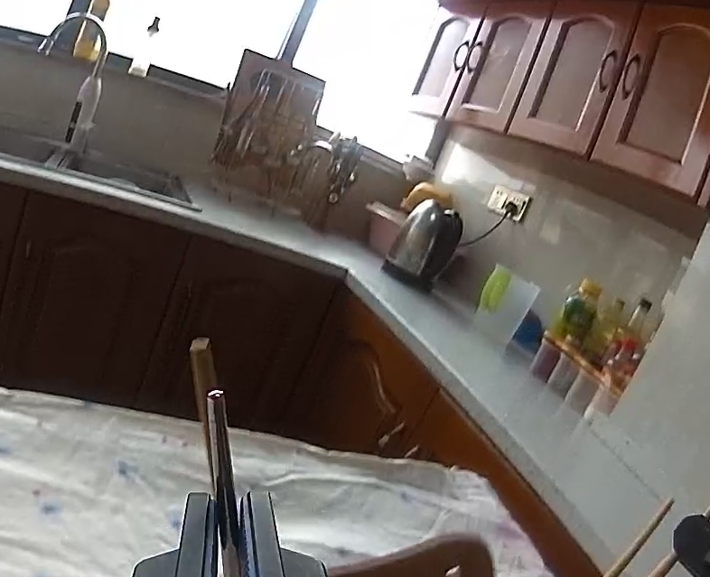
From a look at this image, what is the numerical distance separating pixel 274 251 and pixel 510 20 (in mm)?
1059

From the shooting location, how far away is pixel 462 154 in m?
1.919

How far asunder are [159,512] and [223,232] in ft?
2.916

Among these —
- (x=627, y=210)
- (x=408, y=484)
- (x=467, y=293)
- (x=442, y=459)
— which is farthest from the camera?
(x=467, y=293)

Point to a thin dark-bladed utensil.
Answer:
(219,446)

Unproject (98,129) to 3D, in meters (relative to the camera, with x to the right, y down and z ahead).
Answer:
(-0.728, -0.495, 1.487)

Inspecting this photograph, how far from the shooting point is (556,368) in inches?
47.94

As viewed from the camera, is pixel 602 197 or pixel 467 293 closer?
pixel 602 197

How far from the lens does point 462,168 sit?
191.6 centimetres

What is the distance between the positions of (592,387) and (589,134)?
21.63 inches

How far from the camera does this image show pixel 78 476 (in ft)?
1.111

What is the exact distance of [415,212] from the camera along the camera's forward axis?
1597 millimetres

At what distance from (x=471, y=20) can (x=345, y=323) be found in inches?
46.27

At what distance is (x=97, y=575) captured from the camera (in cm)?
27.0

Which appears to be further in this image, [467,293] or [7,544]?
[467,293]

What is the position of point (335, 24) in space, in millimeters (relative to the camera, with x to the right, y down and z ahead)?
(-25, -941, 1842)

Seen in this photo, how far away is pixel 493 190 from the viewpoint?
178.9 centimetres

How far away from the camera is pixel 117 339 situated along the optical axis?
115.6 centimetres
